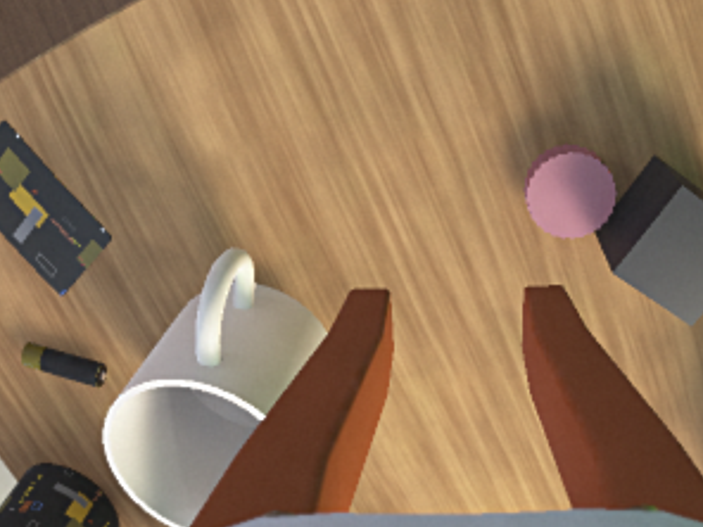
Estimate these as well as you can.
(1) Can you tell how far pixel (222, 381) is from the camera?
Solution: about 27.7 cm
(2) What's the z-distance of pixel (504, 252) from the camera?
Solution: about 32.6 cm
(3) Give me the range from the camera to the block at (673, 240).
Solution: about 26.4 cm
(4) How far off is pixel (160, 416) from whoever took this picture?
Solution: about 34.7 cm
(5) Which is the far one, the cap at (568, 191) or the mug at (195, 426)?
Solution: the mug
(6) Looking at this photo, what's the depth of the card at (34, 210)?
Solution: about 35.6 cm
